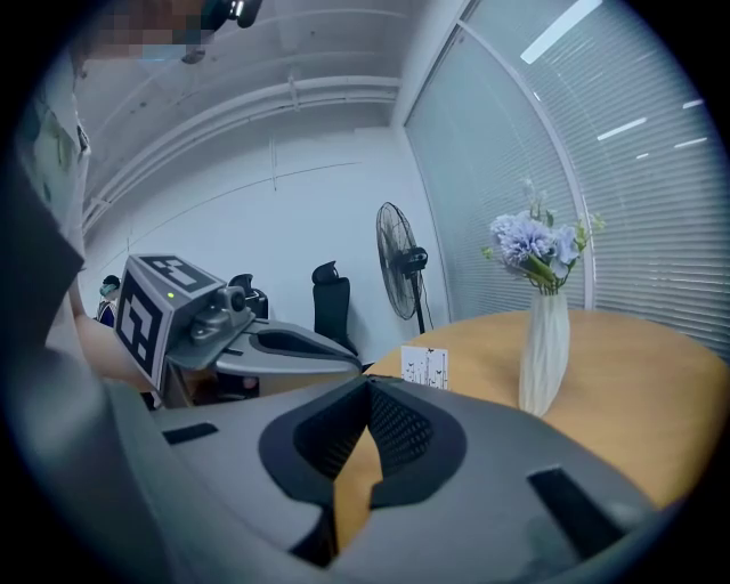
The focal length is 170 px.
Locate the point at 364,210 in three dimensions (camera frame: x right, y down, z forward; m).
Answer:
(-0.014, -0.745, 1.571)

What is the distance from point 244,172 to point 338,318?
1.893 metres

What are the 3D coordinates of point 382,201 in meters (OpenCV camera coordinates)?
(0.164, -0.847, 1.575)

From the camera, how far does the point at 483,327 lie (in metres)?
0.564

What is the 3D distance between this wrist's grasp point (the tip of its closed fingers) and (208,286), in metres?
0.132

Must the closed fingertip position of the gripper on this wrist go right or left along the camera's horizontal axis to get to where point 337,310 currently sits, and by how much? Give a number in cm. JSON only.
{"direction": "left", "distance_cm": 20.8}

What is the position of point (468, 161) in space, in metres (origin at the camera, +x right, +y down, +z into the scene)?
(0.644, -0.796, 0.844)

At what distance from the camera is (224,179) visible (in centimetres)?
143.2

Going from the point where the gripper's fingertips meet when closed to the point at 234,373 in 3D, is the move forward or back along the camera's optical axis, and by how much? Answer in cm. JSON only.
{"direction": "back", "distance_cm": 2.4}

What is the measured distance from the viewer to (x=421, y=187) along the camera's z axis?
4.681 feet

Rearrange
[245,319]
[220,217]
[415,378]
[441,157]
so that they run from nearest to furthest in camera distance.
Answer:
[245,319] < [415,378] < [441,157] < [220,217]

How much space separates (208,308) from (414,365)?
31.8cm

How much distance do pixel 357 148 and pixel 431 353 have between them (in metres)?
2.060

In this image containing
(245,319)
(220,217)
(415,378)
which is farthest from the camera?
(220,217)

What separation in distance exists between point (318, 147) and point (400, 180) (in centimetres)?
96.4

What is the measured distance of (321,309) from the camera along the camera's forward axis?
1.416 metres

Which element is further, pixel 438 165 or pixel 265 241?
pixel 265 241

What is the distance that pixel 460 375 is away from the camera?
1.168 feet

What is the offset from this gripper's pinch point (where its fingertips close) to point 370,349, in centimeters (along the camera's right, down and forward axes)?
(4.9, 55.8, 153.3)

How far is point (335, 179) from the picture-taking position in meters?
1.548

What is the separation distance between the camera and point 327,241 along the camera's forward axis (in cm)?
156.3

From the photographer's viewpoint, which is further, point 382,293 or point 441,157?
point 382,293

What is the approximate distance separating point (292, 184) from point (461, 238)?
5.402 feet

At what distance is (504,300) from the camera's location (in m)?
0.867

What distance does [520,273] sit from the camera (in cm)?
18.7

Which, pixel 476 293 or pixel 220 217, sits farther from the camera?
pixel 220 217

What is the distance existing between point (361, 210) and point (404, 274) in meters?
0.838
